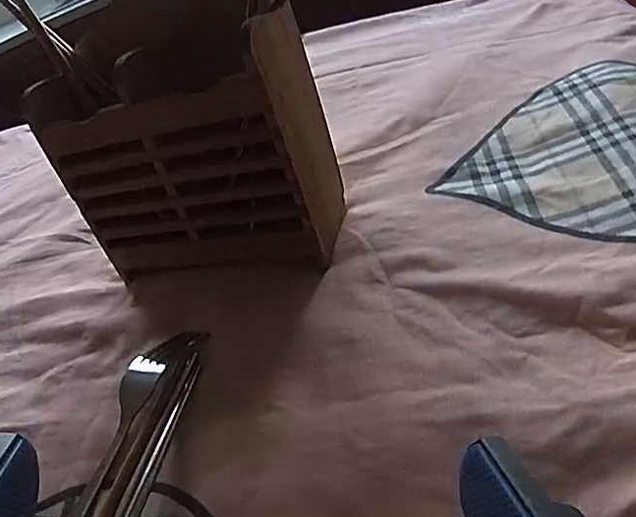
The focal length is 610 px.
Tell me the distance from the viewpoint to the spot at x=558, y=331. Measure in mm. About 246 millimeters from the camera.
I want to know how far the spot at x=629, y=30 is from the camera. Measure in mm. About 444 millimeters.
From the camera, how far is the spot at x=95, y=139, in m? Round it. It's 0.31 meters away.
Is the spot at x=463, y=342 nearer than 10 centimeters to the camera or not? nope
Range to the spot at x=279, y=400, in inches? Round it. I'd estimate 10 inches.
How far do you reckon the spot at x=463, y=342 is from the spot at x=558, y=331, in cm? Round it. I get 4 centimeters.
